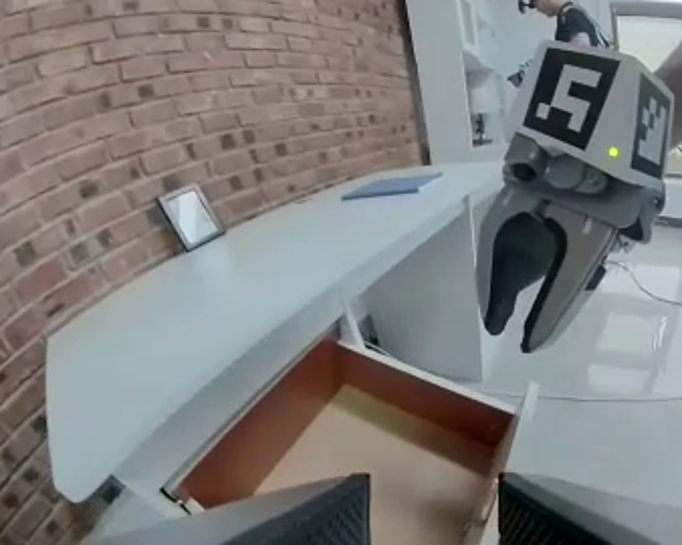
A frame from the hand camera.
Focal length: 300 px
The segment joining the surface at x=450, y=336 and the surface at x=507, y=61 has a length of 2.366 m.
The segment joining the surface at x=428, y=364 and the surface at x=202, y=152 has a length of 0.993 m.
The segment joining the surface at x=642, y=73 and the surface at x=457, y=124 has a length of 1.570 m.
Of the surface at x=428, y=364 and the surface at x=202, y=152, the one nearer the lens is the surface at x=202, y=152.
Along the camera's viewing axis, the surface at x=642, y=73 is 0.100 m out.
Looking through the camera, the surface at x=450, y=336 is about 0.958 m away.
